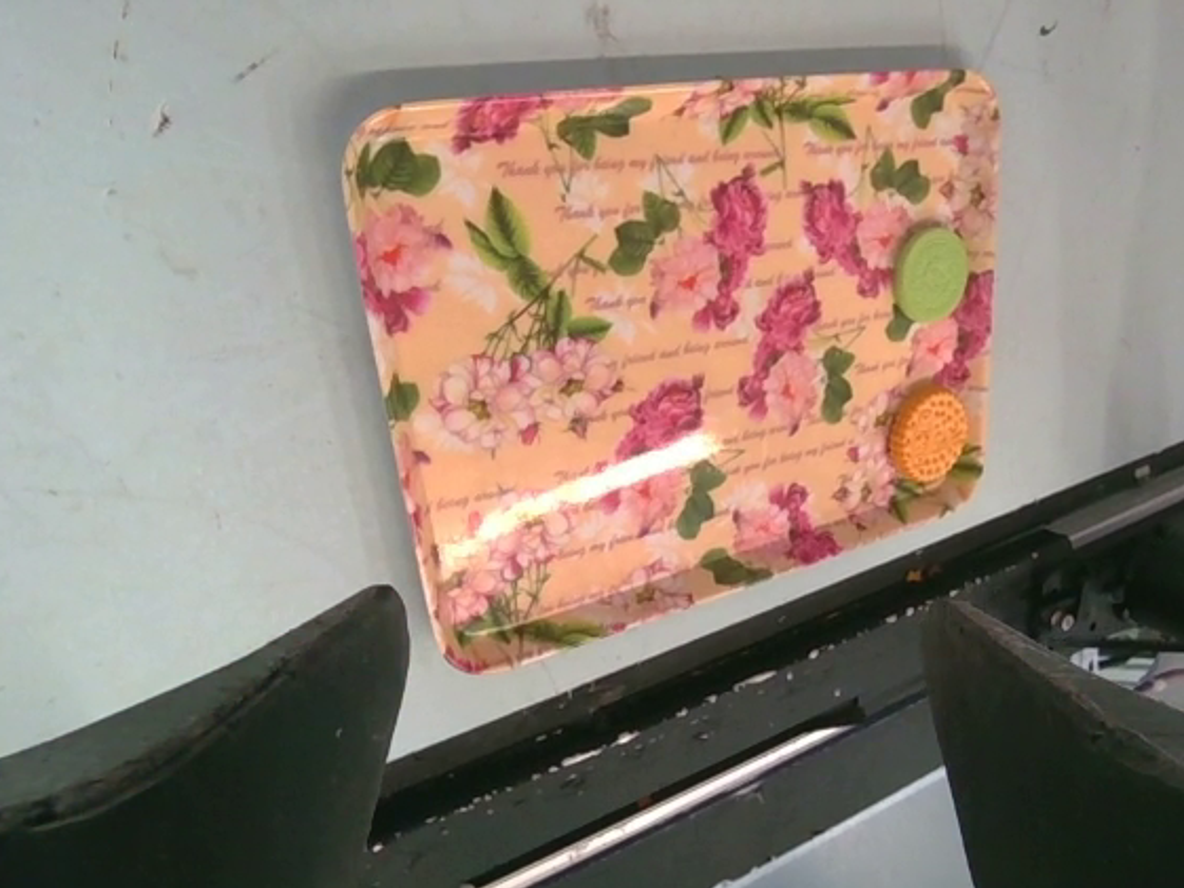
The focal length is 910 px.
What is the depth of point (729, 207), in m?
0.371
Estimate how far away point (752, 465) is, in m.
0.415
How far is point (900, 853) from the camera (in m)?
0.562
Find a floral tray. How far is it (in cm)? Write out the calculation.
Location: (648, 349)
Endpoints: (660, 86), (746, 583)
Span in pixels = sqrt((746 - 660)**2 + (583 - 86)**2) = 504 px
True span ~ 21.4 cm
Distance from the camera = focal length * true span / span in pixels = 910 * 21.4 / 504 = 38.6 cm
